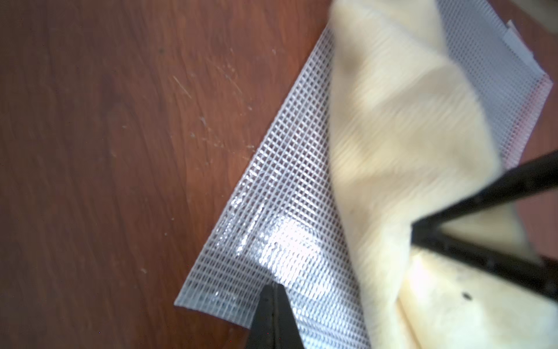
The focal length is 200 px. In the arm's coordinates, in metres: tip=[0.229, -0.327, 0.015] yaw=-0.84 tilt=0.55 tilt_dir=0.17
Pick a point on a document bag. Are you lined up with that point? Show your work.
Document bag: pixel (287, 181)
Spot straight below the gripper: (274, 284)
Offset right in the image ≈ 0.006 m
Offset up in the image ≈ 0.048 m
Image right, in the arm's axes = (cos(yaw), sin(yaw)) = (cos(-0.84), sin(-0.84)) = (0.667, -0.745)
Image up, in the arm's axes = (-sin(yaw), cos(yaw)) = (0.745, 0.667)
Move = offset right · image right + offset up · image up = 0.006 · (0.667, -0.745) + 0.048 · (0.745, 0.667) = (0.040, 0.028) m
New position = tip + move = (0.229, -0.327) + (0.040, 0.028) = (0.269, -0.299) m
Distance to move = √(0.040² + 0.028²) = 0.049 m
Lined up (within 0.02 m)? 0.049 ≥ 0.02, so no
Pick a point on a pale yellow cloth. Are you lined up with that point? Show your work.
Pale yellow cloth: pixel (407, 135)
Spot straight below the gripper: (274, 284)
Offset right in the image ≈ 0.047 m
Offset up in the image ≈ 0.066 m
Image right, in the arm's axes = (cos(yaw), sin(yaw)) = (cos(-0.84), sin(-0.84)) = (0.667, -0.745)
Image up, in the arm's axes = (-sin(yaw), cos(yaw)) = (0.745, 0.667)
Move = offset right · image right + offset up · image up = 0.047 · (0.667, -0.745) + 0.066 · (0.745, 0.667) = (0.081, 0.009) m
New position = tip + move = (0.229, -0.327) + (0.081, 0.009) = (0.310, -0.318) m
Distance to move = √(0.081² + 0.009²) = 0.081 m
Lined up (within 0.02 m)? 0.081 ≥ 0.02, so no
